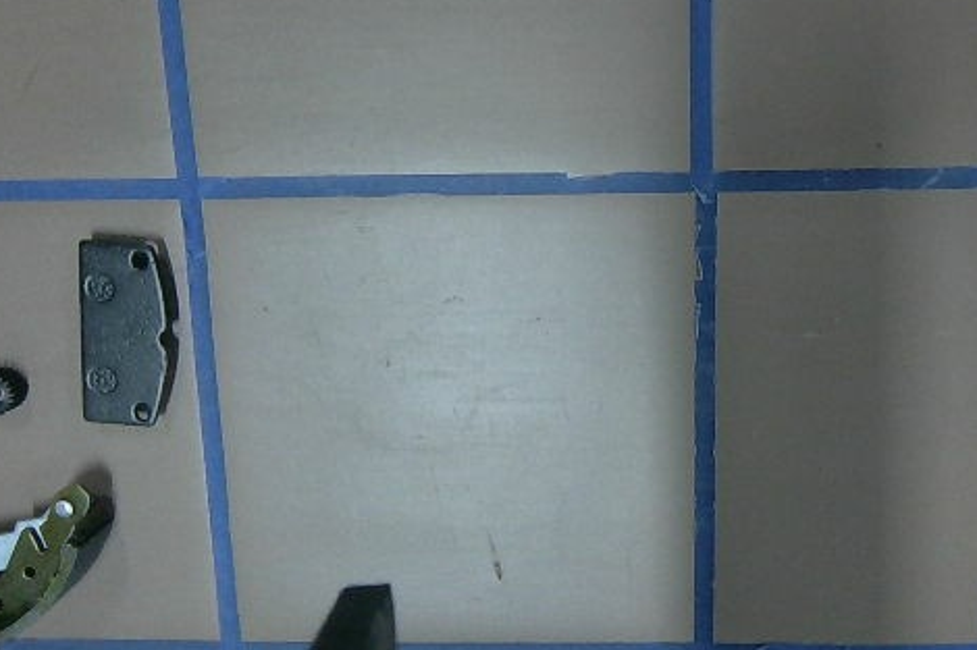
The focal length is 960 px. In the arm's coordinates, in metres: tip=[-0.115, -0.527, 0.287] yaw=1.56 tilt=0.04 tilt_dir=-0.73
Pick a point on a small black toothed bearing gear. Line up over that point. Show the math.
Small black toothed bearing gear: at (1, 391)
Spot straight below the gripper: (654, 288)
Error right in the image ~ -0.318 m
Error up in the image ~ -0.045 m
Image right, in the arm's axes = (cos(yaw), sin(yaw)) = (cos(1.56), sin(1.56)) = (0.011, 1.000)
Image up, in the arm's axes = (-sin(yaw), cos(yaw)) = (-1.000, 0.011)
Move = error right * image right + error up * image up = -0.318 * (0.011, 1.000) + (-0.045) * (-1.000, 0.011) = (0.042, -0.318) m
Target = tip + move = (-0.115, -0.527) + (0.042, -0.318) = (-0.073, -0.845) m
Length of the move = sqrt(0.042**2 + (-0.318)**2) = 0.321 m
Lined up before the move (within 0.02 m)? 0.321 >= 0.02, so no
